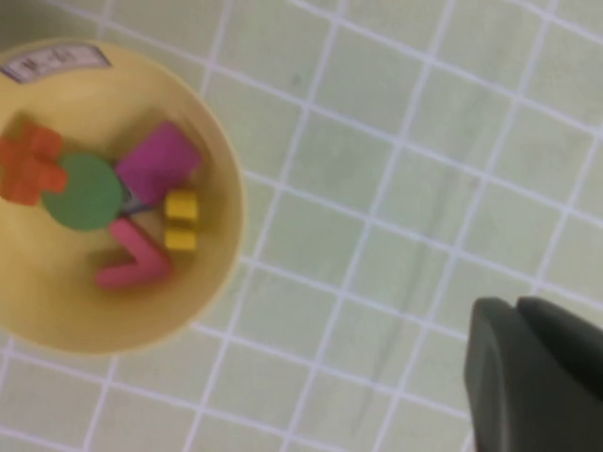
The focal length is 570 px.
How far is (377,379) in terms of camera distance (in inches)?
11.94

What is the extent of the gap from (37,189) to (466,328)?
0.221 metres

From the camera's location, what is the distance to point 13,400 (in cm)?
28.6

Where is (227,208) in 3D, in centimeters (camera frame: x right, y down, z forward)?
(-2.9, -1.1, 24.8)

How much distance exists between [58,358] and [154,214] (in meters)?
0.089

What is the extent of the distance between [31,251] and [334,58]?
0.168 meters

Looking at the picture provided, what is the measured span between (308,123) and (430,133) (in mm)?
61

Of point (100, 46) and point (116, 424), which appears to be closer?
point (100, 46)

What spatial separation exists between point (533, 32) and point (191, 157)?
0.579 feet

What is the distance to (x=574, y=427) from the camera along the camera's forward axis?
0.225 feet

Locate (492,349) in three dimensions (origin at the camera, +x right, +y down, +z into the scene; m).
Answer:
(0.035, 0.021, 0.101)

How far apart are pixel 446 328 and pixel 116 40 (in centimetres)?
21.6

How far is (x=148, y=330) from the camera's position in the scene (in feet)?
0.813

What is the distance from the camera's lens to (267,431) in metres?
0.302

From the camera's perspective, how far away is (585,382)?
0.083 meters

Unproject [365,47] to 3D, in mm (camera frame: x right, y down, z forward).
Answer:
(34, -89, 273)

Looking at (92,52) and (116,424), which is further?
(116,424)

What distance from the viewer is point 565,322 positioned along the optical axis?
10.1cm

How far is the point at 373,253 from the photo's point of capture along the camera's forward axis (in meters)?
0.291

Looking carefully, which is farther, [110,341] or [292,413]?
[292,413]

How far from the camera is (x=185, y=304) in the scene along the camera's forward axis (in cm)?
25.1
